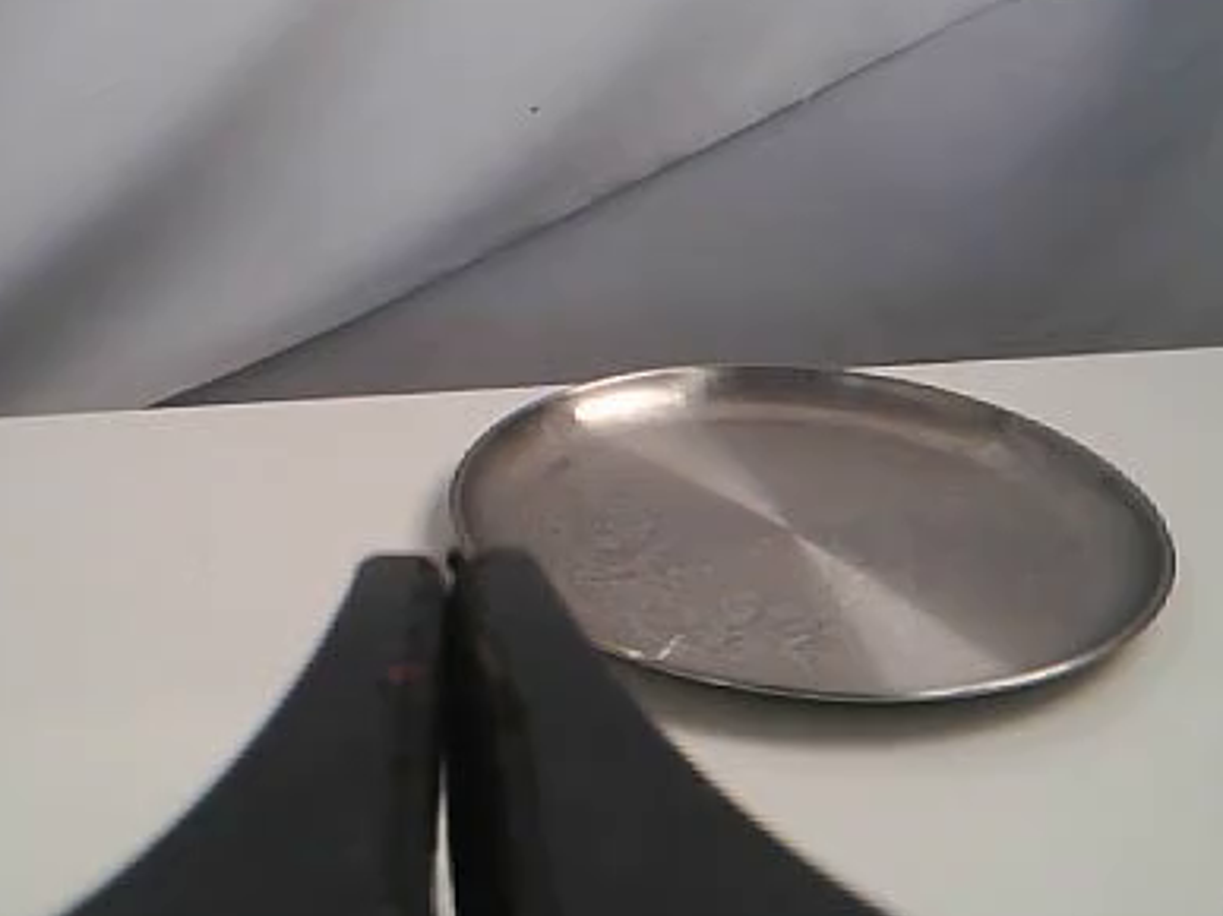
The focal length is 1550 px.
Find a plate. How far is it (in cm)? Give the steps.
Pixel: (820, 535)
Edges: (449, 508), (1176, 564)
Span in the image = √((1176 - 449)² + (564 - 508)²) = 729 px
Real span ≈ 19.2 cm
Distance from the camera = focal length × real span / span in the image = 1550 × 19.2 / 729 = 40.8 cm
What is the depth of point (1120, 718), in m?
0.355
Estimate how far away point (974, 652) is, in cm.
38.1
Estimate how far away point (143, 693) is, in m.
0.388
